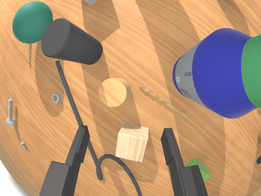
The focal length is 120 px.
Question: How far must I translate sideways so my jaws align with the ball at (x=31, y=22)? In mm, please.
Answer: 113mm left

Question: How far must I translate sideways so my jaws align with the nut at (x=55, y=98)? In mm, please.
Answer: 102mm left

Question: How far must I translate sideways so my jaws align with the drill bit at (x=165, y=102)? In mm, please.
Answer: 43mm right

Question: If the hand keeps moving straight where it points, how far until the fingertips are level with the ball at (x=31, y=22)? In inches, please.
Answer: 1.7in

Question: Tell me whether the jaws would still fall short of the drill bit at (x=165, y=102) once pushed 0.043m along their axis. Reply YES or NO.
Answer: NO

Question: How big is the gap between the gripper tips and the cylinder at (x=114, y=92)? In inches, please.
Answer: 1.7in

